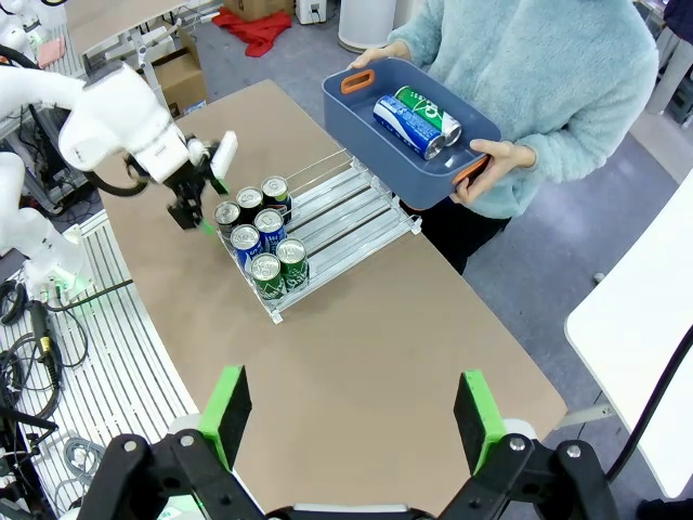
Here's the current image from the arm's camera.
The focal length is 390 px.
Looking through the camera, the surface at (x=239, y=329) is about 74.3cm away.
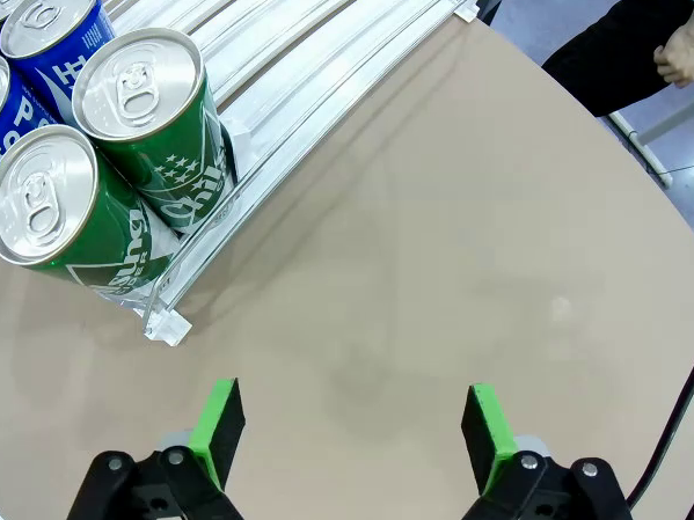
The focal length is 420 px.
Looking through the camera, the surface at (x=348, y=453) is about 24.8cm away.
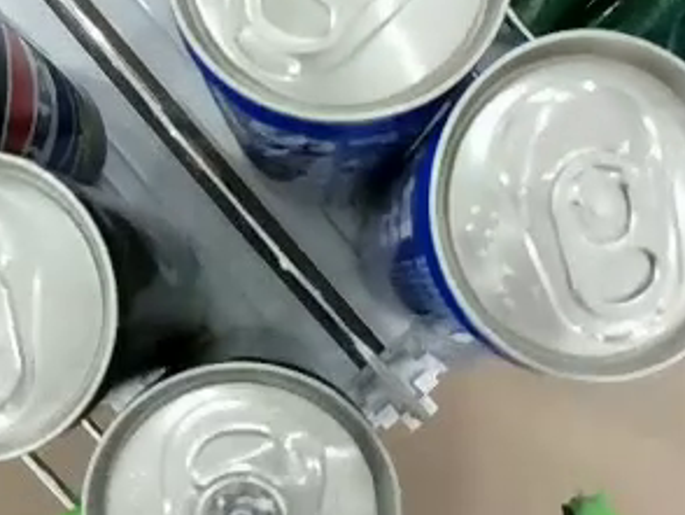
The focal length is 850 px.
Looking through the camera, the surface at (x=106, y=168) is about 25.2cm away.
